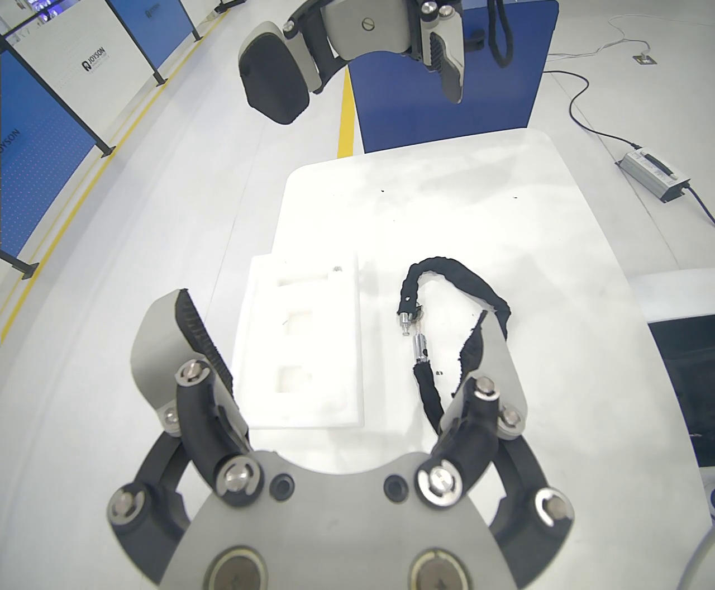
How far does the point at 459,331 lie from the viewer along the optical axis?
0.40 m

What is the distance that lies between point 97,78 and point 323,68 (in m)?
4.02

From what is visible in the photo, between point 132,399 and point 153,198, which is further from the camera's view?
point 153,198

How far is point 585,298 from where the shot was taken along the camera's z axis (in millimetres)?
378

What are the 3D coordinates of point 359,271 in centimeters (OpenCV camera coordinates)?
(3.1, -5.2, 49.4)

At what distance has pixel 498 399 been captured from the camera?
79 millimetres

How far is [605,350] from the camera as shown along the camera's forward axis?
0.34m

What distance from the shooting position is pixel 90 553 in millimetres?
915

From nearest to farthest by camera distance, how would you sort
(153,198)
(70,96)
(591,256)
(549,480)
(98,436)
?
1. (549,480)
2. (591,256)
3. (98,436)
4. (153,198)
5. (70,96)

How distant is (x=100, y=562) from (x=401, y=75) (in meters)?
1.89

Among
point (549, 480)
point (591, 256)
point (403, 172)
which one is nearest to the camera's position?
point (549, 480)

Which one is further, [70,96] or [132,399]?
[70,96]

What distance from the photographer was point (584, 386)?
0.33 m

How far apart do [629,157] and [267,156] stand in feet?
6.61

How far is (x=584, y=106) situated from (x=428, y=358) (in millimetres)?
2029

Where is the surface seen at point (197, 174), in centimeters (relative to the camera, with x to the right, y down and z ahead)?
(-108.5, -93.2, 195.1)

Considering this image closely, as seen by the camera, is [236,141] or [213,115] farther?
[213,115]

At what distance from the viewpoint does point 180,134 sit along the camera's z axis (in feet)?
7.73

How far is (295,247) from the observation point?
559 millimetres

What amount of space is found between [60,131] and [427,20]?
3.59 m

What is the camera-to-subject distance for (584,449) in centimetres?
29.6

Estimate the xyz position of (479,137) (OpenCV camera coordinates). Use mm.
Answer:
(308, -364, 584)

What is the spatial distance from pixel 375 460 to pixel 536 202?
20.23 inches
